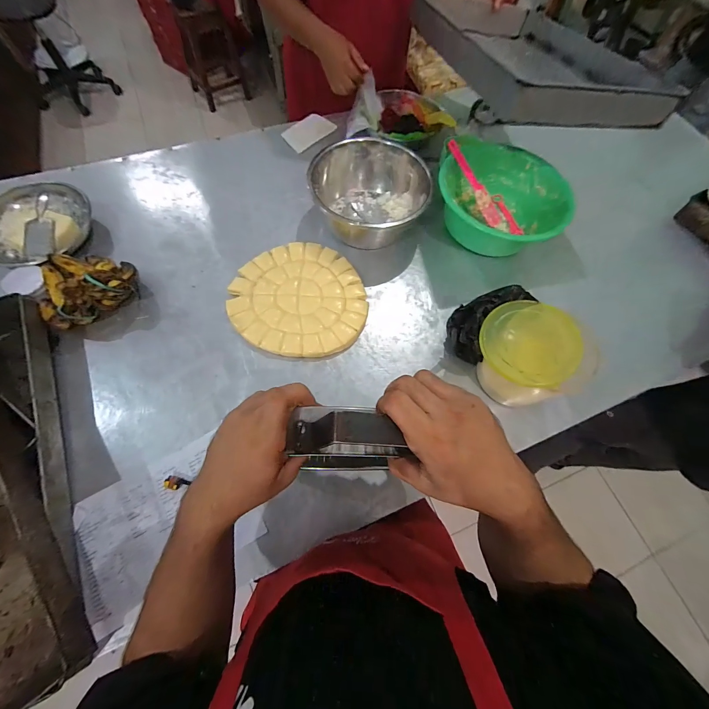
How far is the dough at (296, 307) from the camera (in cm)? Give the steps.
Opposite edges: (225, 302), (368, 302)
Actual size ≈ 32.6 cm
Apparent size = 368 - 225 = 143 px
Focal length ≈ 310 px
Distance = focal length × actual size / apparent size = 310 × 32.6 / 143 = 70.7 cm
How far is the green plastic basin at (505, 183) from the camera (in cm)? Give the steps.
Opposite edges: (441, 196), (574, 197)
Actual size ≈ 34.2 cm
Apparent size = √((574 - 441)² + (197 - 196)²) = 133 px
Distance = focal length × actual size / apparent size = 310 × 34.2 / 133 = 79.7 cm
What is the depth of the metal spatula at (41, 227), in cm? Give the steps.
Opposite edges: (39, 195), (39, 260)
Actual size ≈ 14.4 cm
Apparent size = 260 - 195 = 65 px
Distance = focal length × actual size / apparent size = 310 × 14.4 / 65 = 68.7 cm
